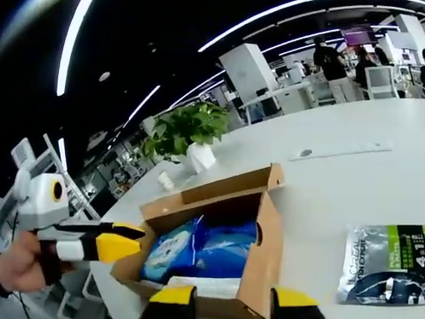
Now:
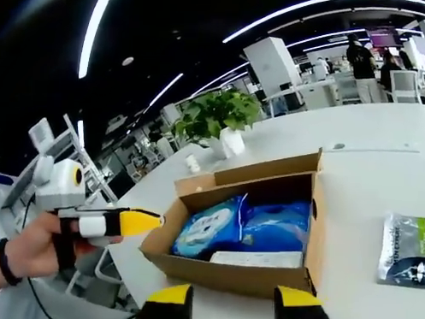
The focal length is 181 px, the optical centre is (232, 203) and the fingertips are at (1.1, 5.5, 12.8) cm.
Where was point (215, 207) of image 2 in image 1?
[177, 229]
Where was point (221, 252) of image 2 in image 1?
[176, 277]
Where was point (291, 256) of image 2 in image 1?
[235, 283]
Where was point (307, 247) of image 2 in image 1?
[243, 275]
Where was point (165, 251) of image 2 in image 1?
[134, 274]
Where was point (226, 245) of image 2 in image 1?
[181, 269]
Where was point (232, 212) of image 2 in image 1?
[189, 235]
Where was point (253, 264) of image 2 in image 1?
[203, 291]
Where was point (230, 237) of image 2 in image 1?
[185, 261]
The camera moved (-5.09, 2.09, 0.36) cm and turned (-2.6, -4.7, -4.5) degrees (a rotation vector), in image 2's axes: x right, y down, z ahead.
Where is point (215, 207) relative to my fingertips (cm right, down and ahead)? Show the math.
Match in image 1: (177, 229)
Lens distortion: too large to triangulate
Estimated depth ≈ 35.0 cm
Right of the camera = (x - centre x) × depth / focal length = (215 - 232) × 35.0 / 181 = -3.3 cm
Down from the camera = (y - centre y) × depth / focal length = (207 - 203) × 35.0 / 181 = 0.8 cm
From the fingertips = (right, down, depth) - fingertips = (-3.3, 0.8, 35.0) - (1.1, 5.5, 12.8) = (-4.4, -4.7, 22.2) cm
If I closed now, would that point be between the fingertips? no
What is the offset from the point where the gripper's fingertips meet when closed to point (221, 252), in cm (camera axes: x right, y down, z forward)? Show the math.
Match in image 1: (176, 277)
Lens distortion: too large to triangulate
Estimated depth ≈ 23.3 cm
Right of the camera ≈ -1.5 cm
Down from the camera ≈ 6.5 cm
From the fingertips = (right, down, depth) - fingertips = (-1.5, 6.5, 23.3) - (1.1, 5.5, 12.8) = (-2.6, 1.0, 10.5) cm
If I closed now, would that point be between the fingertips? no
